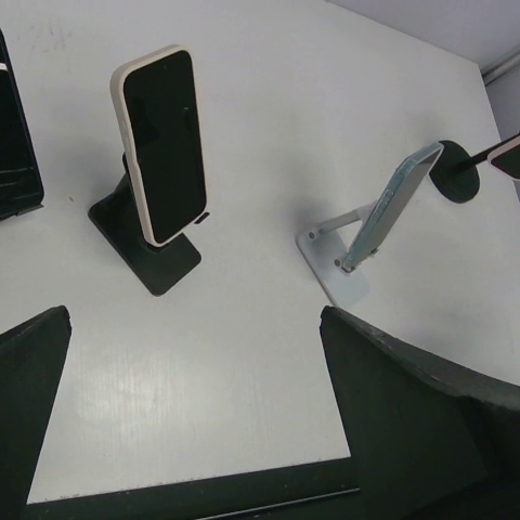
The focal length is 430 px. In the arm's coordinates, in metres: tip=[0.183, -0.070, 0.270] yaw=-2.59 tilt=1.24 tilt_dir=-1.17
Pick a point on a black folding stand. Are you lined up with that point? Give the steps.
Black folding stand: pixel (164, 265)
Where the gripper would land if lowered straight down: (76, 370)
Offset right in the image ≈ 0.078 m
Offset up in the image ≈ 0.107 m
Image right, in the arm's axes = (cos(yaw), sin(yaw)) = (cos(-2.59), sin(-2.59)) = (-0.852, -0.524)
Image up, in the arm's axes = (-sin(yaw), cos(yaw)) = (0.524, -0.852)
Move = offset right × image right + offset up × image up = 0.078 × (-0.852, -0.524) + 0.107 × (0.524, -0.852) = (-0.010, -0.132) m
Target = tip + move = (0.183, -0.070) + (-0.010, -0.132) = (0.173, -0.202) m
Distance to move = √((-0.010)² + (-0.132)²) = 0.132 m
Lined up (within 0.02 m)? 0.132 ≥ 0.02, so no
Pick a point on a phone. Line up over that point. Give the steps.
Phone: pixel (154, 89)
Where the gripper would land if lowered straight down: (76, 370)
Offset right in the image ≈ 0.011 m
Offset up in the image ≈ 0.179 m
Image right, in the arm's axes = (cos(yaw), sin(yaw)) = (cos(-2.59), sin(-2.59)) = (-0.852, -0.524)
Image up, in the arm's axes = (-sin(yaw), cos(yaw)) = (0.524, -0.852)
Move = offset right × image right + offset up × image up = 0.011 × (-0.852, -0.524) + 0.179 × (0.524, -0.852) = (0.084, -0.158) m
Target = tip + move = (0.183, -0.070) + (0.084, -0.158) = (0.267, -0.228) m
Distance to move = √(0.084² + (-0.158)²) = 0.179 m
Lined up already (within 0.02 m)? 0.179 ≥ 0.02, so no
